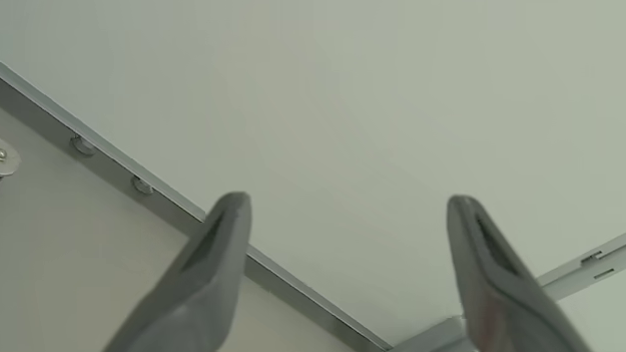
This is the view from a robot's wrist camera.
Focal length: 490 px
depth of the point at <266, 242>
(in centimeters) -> Around 78.9 cm.
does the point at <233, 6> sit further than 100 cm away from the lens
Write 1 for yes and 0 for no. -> 0
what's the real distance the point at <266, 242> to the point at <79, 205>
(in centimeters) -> About 27.9 cm.
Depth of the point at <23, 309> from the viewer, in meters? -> Looks like 0.556 m.
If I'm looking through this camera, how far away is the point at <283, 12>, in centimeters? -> 56.9 cm, roughly.
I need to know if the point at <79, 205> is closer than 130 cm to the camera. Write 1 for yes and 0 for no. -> 1
